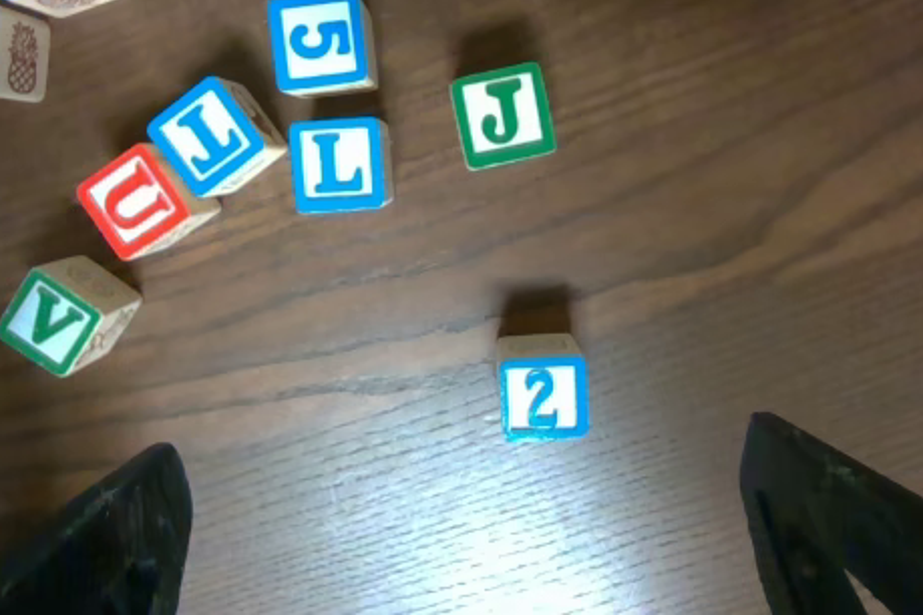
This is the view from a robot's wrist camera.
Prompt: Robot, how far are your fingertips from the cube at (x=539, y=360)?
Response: 132 mm.

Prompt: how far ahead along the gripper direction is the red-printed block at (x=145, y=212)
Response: 133 mm.

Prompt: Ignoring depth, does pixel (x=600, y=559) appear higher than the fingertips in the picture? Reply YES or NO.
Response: NO.

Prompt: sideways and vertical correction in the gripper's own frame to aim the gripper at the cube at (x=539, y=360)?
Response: Right 31 mm, down 56 mm.

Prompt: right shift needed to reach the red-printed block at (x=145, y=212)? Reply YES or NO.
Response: NO.

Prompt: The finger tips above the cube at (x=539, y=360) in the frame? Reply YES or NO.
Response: NO.

